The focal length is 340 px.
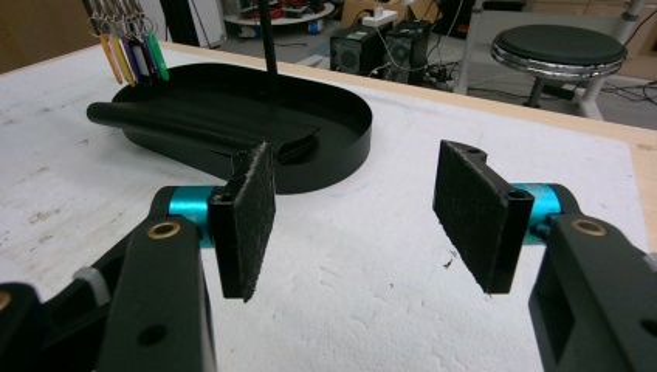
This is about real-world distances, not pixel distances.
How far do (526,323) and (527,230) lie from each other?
135 millimetres

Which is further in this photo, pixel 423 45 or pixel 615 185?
pixel 423 45

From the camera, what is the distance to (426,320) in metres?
0.190

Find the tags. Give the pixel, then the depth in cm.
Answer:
(127,42), 31.0 cm

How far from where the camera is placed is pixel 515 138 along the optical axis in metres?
0.327

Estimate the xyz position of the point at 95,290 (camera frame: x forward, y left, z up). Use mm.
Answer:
(70, 49, -22)

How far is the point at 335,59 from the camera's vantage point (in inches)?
63.86

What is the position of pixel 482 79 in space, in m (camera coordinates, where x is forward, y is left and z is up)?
(1.920, -0.890, 0.613)

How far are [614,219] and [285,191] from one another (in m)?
0.246

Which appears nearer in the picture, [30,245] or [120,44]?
[30,245]

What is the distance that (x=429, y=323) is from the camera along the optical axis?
0.189 meters

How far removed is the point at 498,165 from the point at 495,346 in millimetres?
170

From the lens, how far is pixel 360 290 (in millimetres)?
206

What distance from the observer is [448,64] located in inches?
77.76

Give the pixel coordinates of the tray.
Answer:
(352, 143)

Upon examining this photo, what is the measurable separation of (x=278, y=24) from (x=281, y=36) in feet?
0.467

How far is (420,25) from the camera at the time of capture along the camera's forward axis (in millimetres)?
1693

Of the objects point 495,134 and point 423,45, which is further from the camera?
point 423,45

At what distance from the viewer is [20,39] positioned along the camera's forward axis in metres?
1.349
